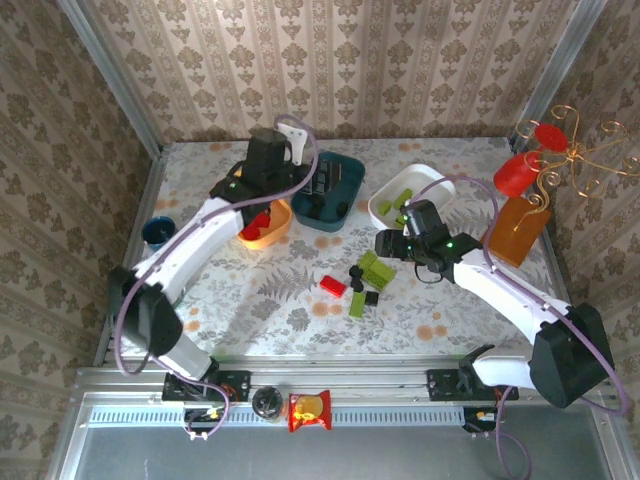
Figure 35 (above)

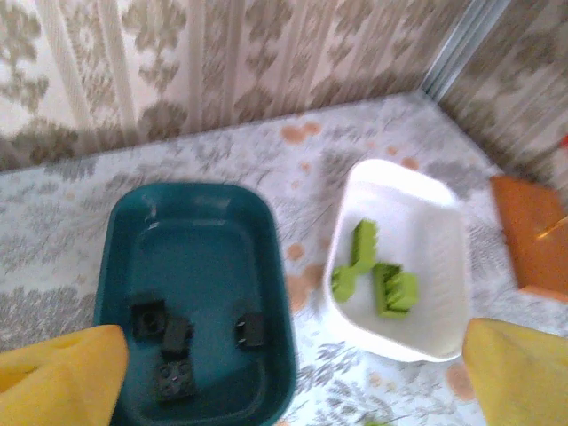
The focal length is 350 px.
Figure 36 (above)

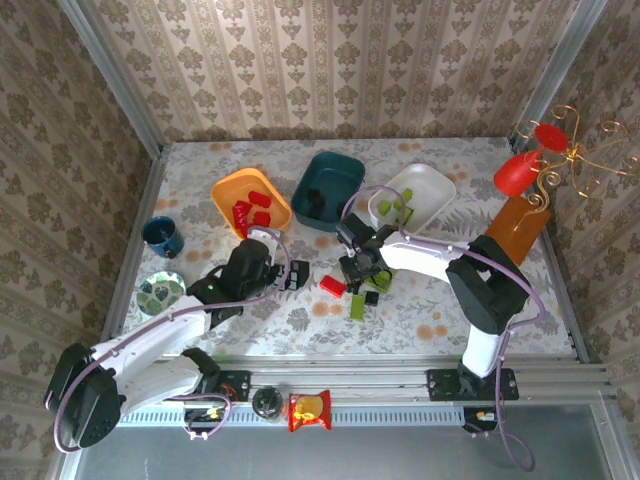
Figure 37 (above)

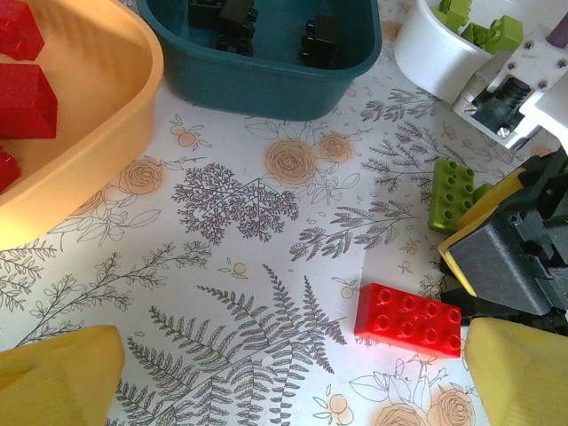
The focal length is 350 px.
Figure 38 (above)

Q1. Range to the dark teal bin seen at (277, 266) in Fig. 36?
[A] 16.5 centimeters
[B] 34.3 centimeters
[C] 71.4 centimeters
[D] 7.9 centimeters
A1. B

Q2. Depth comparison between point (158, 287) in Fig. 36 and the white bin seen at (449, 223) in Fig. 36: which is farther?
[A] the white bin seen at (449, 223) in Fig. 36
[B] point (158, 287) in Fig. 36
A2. A

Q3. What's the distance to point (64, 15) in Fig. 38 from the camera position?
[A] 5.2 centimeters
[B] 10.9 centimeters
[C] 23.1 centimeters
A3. C

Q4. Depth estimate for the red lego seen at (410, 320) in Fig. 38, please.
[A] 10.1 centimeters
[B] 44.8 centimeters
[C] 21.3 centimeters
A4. C

